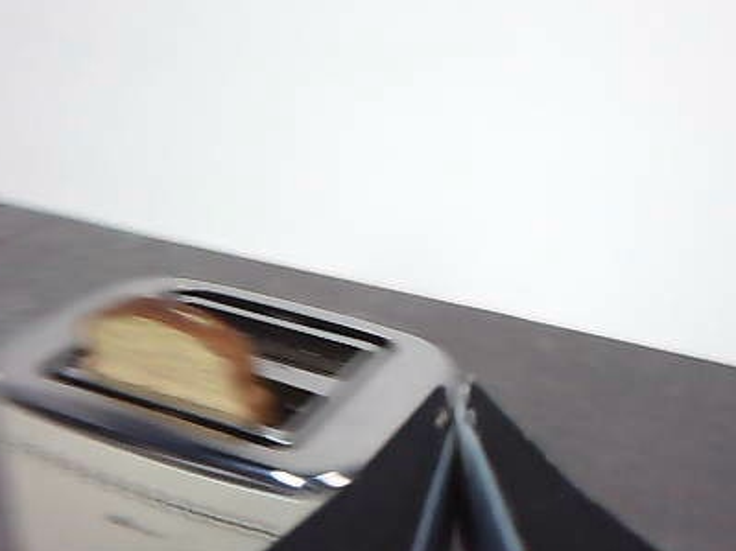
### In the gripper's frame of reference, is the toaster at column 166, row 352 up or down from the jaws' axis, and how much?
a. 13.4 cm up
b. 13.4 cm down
b

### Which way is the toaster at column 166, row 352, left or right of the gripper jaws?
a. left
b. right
a

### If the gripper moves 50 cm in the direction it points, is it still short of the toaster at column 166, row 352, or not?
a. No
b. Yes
a

